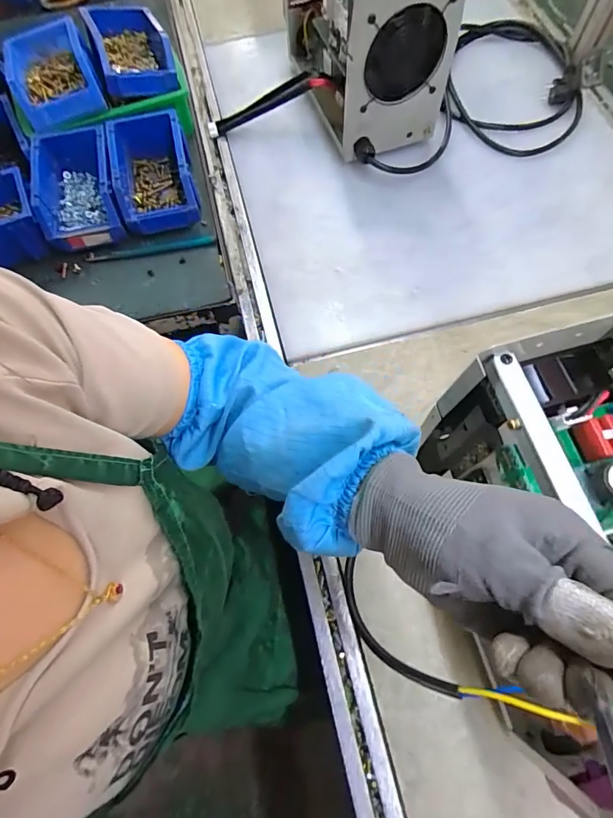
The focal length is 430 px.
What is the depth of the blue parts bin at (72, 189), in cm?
60.2
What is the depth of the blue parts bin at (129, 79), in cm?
62.6
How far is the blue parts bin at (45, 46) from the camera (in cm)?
61.6
